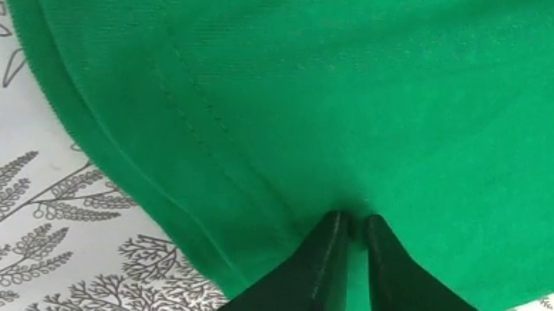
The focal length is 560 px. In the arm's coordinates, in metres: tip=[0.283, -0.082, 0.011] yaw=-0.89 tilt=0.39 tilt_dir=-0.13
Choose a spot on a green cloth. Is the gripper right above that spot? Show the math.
Green cloth: at (526, 37)
Spot straight below the gripper: (352, 223)
Offset right in the picture ~ 0.042 m
Offset up in the picture ~ 0.050 m
Picture right, in the arm's axes = (cos(yaw), sin(yaw)) = (cos(-0.89), sin(-0.89)) = (0.629, -0.777)
Picture up, in the arm's axes = (-sin(yaw), cos(yaw)) = (0.777, 0.629)
Move = offset right * picture right + offset up * picture up = 0.042 * (0.629, -0.777) + 0.050 * (0.777, 0.629) = (0.065, -0.001) m
Goal = tip + move = (0.283, -0.082) + (0.065, -0.001) = (0.348, -0.083) m
Distance to move = sqrt(0.065**2 + (-0.001)**2) = 0.065 m
Lined up (within 0.02 m)? 0.065 >= 0.02, so no
